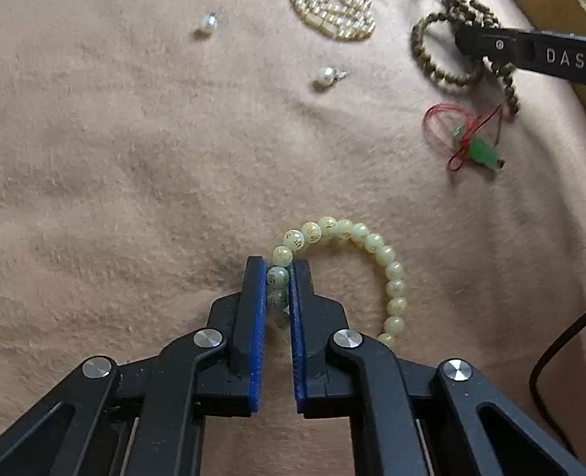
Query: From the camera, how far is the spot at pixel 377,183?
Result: It's 15.0 cm away.
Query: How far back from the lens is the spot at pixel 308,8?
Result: I'd say 16.7 cm.
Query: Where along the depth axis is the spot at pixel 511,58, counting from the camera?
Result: 15.9 cm from the camera.
